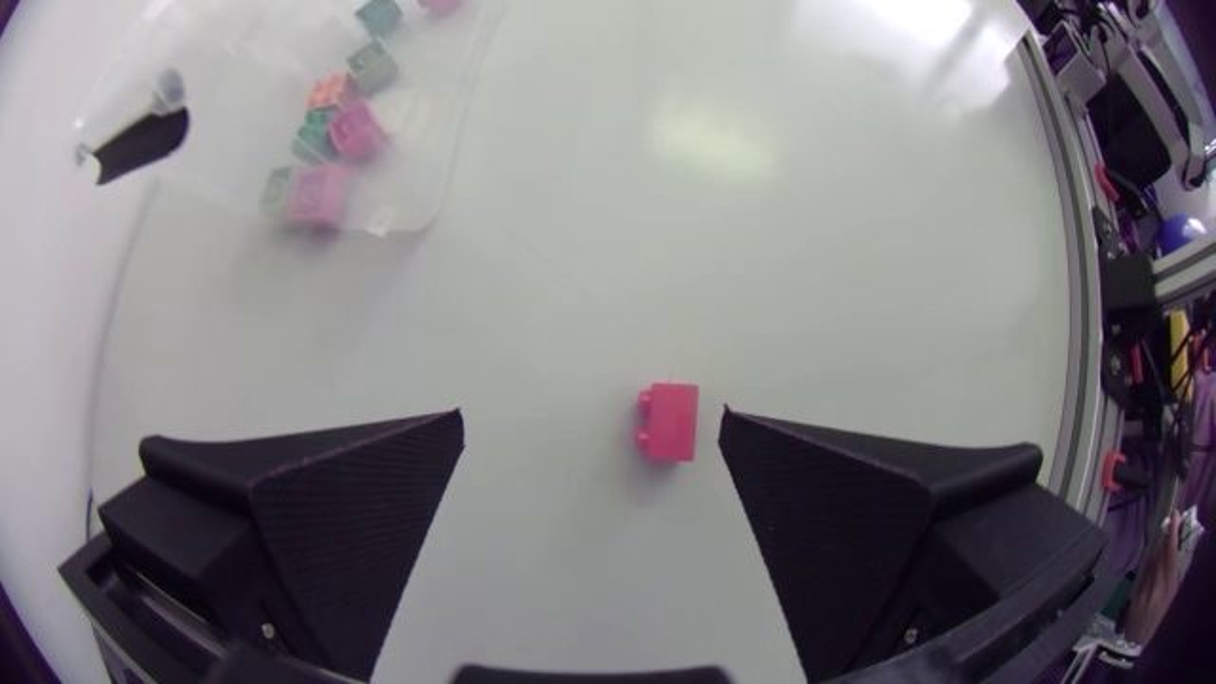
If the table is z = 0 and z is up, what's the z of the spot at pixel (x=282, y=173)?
0.025 m
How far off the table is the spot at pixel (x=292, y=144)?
0.022 m
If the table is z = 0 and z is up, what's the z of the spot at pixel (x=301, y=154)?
0.023 m
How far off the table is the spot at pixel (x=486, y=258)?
0.000 m
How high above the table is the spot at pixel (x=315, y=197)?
0.023 m
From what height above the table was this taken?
0.206 m
